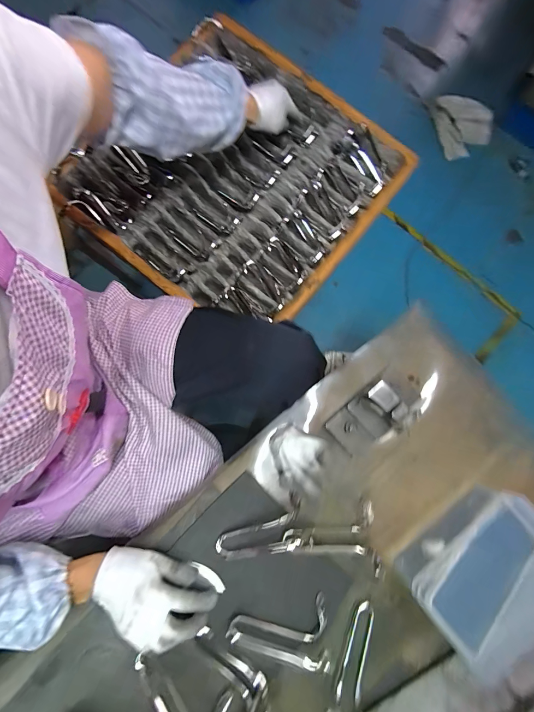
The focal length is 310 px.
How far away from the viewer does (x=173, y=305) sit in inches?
17.15

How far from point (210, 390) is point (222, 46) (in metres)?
0.771

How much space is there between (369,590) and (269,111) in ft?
2.516

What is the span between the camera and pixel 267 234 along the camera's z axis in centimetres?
62.2

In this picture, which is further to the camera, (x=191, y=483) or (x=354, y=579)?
(x=191, y=483)

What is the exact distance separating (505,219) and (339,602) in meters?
1.745

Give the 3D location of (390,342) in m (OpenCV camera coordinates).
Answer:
(0.188, -0.021, 0.471)

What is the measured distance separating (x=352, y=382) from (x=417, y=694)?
0.387 m

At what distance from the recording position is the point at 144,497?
0.471 metres

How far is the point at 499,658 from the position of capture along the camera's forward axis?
353mm

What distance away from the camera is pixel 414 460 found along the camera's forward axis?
1.513 feet

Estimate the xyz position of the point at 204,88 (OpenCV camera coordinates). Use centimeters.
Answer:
(-9.2, -39.3, 45.4)

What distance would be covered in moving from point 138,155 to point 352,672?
0.932 m

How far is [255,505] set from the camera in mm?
435

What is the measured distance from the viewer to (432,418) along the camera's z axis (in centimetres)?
46.3

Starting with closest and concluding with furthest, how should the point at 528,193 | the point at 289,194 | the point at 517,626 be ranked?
the point at 517,626 < the point at 289,194 < the point at 528,193

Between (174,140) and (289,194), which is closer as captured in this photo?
(174,140)

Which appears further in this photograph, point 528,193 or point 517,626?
point 528,193

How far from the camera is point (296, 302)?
23.44 inches

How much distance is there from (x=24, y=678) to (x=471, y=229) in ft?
6.638

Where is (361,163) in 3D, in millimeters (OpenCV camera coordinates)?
(205, -416, 667)

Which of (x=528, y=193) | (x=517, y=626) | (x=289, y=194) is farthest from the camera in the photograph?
(x=528, y=193)

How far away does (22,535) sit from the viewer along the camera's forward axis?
16.18 inches
